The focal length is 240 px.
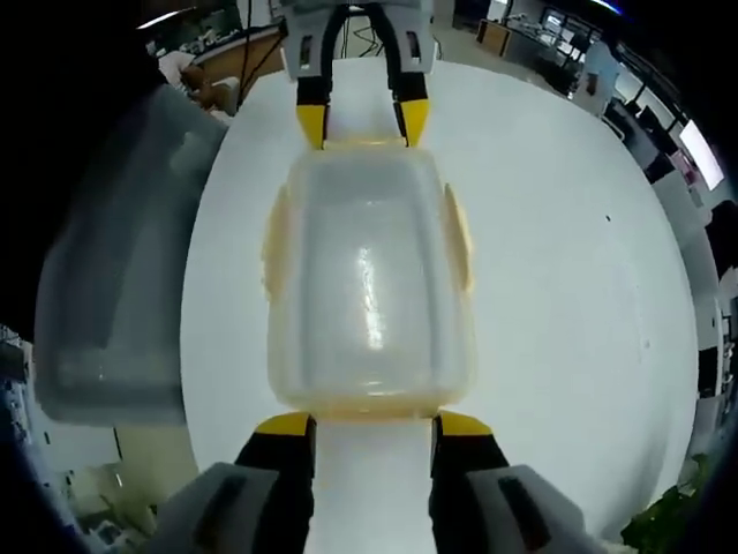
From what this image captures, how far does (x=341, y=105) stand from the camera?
27.8cm

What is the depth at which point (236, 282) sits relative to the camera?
0.20 m

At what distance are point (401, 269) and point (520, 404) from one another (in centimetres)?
16.2

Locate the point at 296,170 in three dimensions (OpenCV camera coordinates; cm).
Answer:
(-8.4, -14.2, 24.0)

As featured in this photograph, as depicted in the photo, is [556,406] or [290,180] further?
[290,180]

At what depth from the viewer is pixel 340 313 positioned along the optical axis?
0.17m

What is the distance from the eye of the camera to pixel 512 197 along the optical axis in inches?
9.11

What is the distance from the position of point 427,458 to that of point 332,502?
91mm

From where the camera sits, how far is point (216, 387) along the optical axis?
17.6 centimetres

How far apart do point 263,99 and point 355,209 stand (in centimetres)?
35.3

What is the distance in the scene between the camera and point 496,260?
20.9 centimetres

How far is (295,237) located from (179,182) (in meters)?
0.24

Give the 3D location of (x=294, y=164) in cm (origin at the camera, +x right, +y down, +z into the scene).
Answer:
(-8.9, -15.3, 24.3)

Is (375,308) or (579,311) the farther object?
(579,311)

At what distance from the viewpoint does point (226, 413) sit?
0.558ft

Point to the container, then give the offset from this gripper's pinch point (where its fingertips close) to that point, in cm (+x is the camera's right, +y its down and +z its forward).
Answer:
[369,277], offset (-1.2, -6.9, 5.1)

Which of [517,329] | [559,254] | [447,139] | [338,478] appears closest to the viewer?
[338,478]

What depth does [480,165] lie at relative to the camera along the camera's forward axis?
0.801 ft
